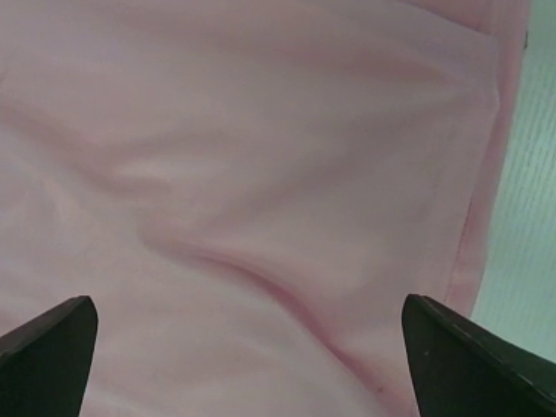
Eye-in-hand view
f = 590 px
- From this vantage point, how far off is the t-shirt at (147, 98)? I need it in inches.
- approx. 13.1 inches
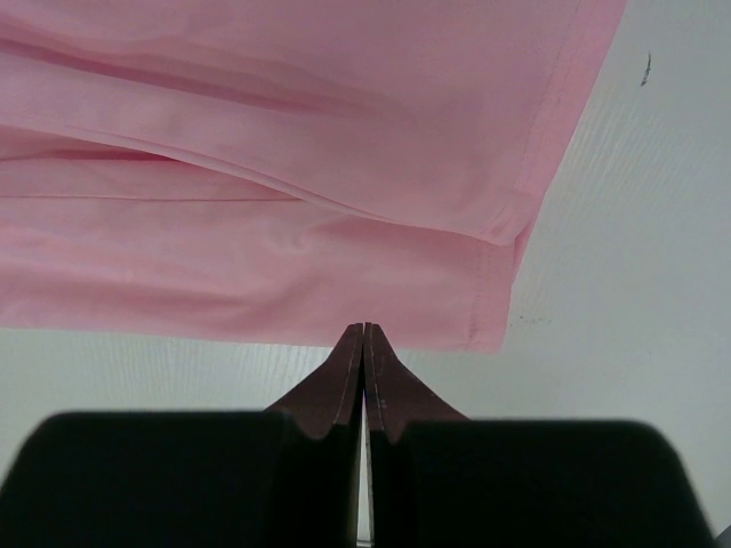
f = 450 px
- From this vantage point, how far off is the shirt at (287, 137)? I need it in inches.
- approx. 8.0 inches
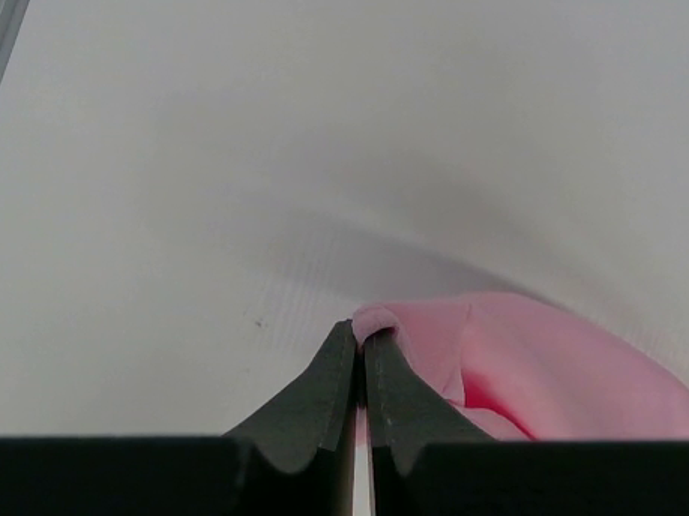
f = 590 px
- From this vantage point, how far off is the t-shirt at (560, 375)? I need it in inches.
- approx. 13.2 inches
